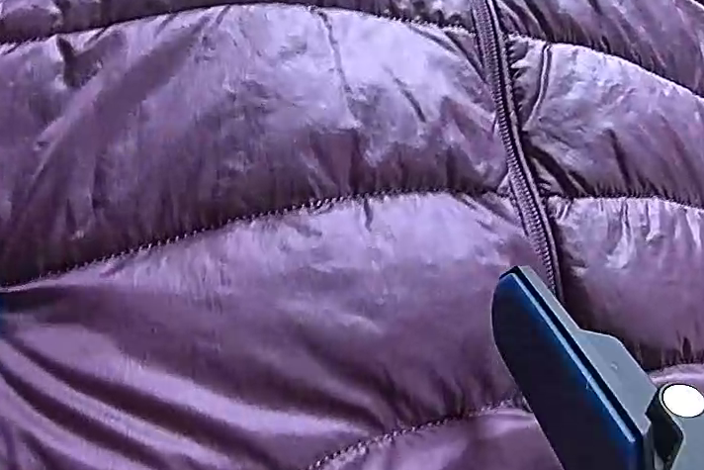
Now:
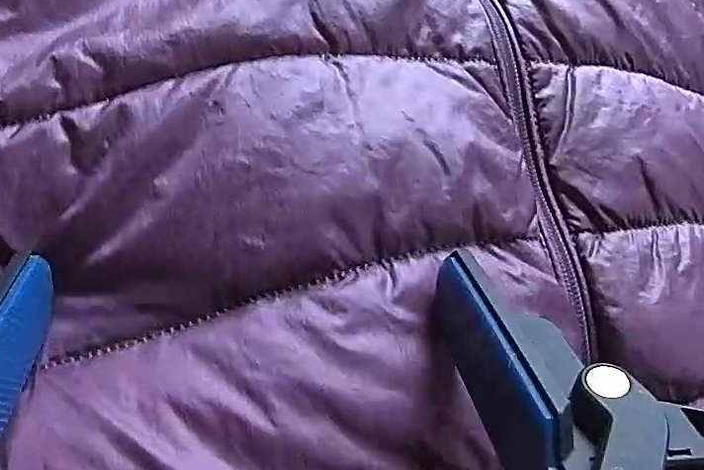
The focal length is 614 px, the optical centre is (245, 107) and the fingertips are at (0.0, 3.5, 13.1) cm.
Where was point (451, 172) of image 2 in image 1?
[426, 120]
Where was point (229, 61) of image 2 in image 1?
[221, 3]
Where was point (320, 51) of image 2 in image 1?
[307, 3]
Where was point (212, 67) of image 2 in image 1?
[204, 7]
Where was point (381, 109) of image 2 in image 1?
[361, 58]
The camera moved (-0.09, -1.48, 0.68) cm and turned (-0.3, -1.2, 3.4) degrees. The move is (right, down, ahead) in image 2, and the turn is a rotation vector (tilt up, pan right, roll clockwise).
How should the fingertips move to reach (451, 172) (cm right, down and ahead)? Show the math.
Same point in image 1: (426, 120)
Lens distortion: small
Without the rotation = (426, 120) rotated by (0.3, 1.2, -3.4) degrees = (440, 106)
Parallax in y = 106 - 172 = -66 px
Pixels from centre = 106 - 107 = -1 px
Depth = (focal length * move down - pixels from centre * move ahead) / parallax = (614 * (-1.48) - (-1) * 0.68) / (-66) = (-908.72 - (-0.68)) / (-66) = -908.04 / (-66) = 13.8 cm
Right of the camera ≈ 4.8 cm
Down from the camera ≈ 1.5 cm
From the fingertips = (right, down, depth) - fingertips = (4.8, 1.5, 13.8) - (0.0, 3.5, 13.1) = (4.8, -2.0, 0.7) cm
Between the fingers? maybe
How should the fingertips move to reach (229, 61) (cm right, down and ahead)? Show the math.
Same point in image 1: (221, 3)
Lens distortion: small
Without the rotation = (221, 3) rotated by (0.3, 1.2, -3.4) degrees = (228, 1)
Parallax in y = 1 - 61 = -60 px
Pixels from centre = 1 - 107 = -106 px
Depth = (focal length * move down - pixels from centre * move ahead) / parallax = (614 * (-1.48) - (-106) * 0.68) / (-60) = (-908.72 - (-72.08)) / (-60) = -836.64 / (-60) = 13.9 cm
Right of the camera = (x - centre x) * depth / focal length = (229 - 245) * 13.9 / 614 = -0.4 cm
Down from the camera = (y - centre y) * depth / focal length = (61 - 107) * 13.9 / 614 = -1.0 cm
From the fingertips = (right, down, depth) - fingertips = (-0.4, -1.0, 13.9) - (0.0, 3.5, 13.1) = (-0.4, -4.5, 0.8) cm
Between the fingers? no
